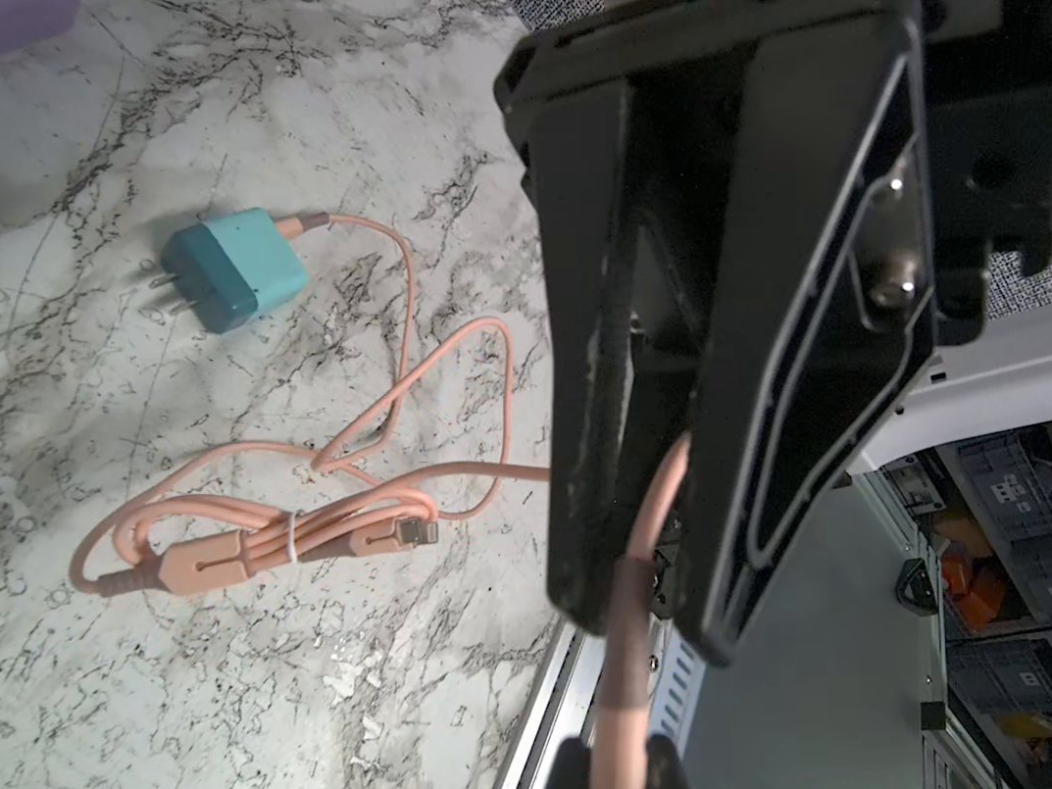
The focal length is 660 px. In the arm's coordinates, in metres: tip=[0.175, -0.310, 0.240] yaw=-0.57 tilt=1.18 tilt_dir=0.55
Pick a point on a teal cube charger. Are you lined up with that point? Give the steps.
Teal cube charger: pixel (233, 268)
Where the gripper would land, going straight down: (129, 783)
Gap right in the image ≈ -0.025 m, after correcting for the viewing angle (in raw pixels, the point is right of the landing spot)
Gap up in the image ≈ 0.184 m
Image right, in the arm's axes = (cos(yaw), sin(yaw)) = (cos(-0.57), sin(-0.57)) = (0.842, -0.540)
Image up, in the arm's axes = (-sin(yaw), cos(yaw)) = (0.540, 0.842)
Move = gap right × image right + gap up × image up = -0.025 × (0.842, -0.540) + 0.184 × (0.540, 0.842) = (0.078, 0.168) m
Target = tip + move = (0.175, -0.310) + (0.078, 0.168) = (0.253, -0.142) m
Distance to move = √(0.078² + 0.168²) = 0.185 m
Lined up (within 0.02 m)? 0.185 ≥ 0.02, so no
